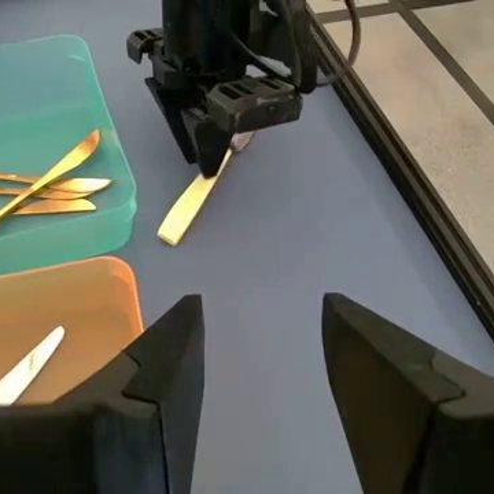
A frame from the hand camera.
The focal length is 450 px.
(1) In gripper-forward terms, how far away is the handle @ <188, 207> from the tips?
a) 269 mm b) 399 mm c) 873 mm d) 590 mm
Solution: a
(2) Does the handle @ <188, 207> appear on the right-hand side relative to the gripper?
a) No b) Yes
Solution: a
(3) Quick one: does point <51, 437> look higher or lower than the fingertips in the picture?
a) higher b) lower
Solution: b
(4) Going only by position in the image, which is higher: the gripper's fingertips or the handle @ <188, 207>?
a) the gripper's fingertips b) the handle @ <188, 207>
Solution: b
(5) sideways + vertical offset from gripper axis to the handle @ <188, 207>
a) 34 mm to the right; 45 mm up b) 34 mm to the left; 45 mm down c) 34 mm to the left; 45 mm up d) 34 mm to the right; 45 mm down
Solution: b
